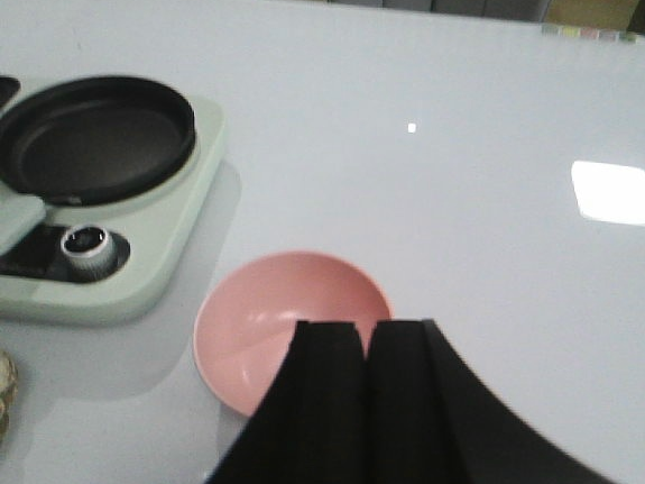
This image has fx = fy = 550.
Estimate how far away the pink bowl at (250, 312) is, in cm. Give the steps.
Real size ≈ 13.2 cm
Edges: (198, 367), (364, 274)
Apparent size = √((364 − 198)² + (367 − 274)²) = 190 px
Depth = focal length × real size / apparent size = 550 × 13.2 / 190 = 38.2 cm
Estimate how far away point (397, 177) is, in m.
0.57
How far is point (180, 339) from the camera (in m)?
0.43
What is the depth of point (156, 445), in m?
0.38
